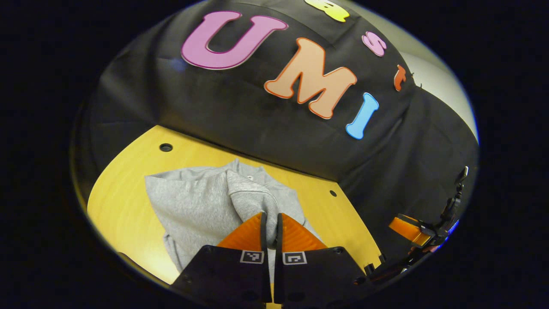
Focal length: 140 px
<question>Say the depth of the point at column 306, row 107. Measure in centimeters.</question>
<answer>Around 47.3 centimeters</answer>
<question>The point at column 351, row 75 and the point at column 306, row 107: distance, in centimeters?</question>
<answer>Around 26.5 centimeters</answer>
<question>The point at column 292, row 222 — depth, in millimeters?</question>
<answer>Around 115 millimeters</answer>
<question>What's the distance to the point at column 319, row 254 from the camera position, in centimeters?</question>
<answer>Around 6.1 centimeters</answer>
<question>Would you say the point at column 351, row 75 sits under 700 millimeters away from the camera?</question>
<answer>Yes</answer>
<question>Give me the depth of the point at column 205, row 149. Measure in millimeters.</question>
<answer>Around 480 millimeters</answer>
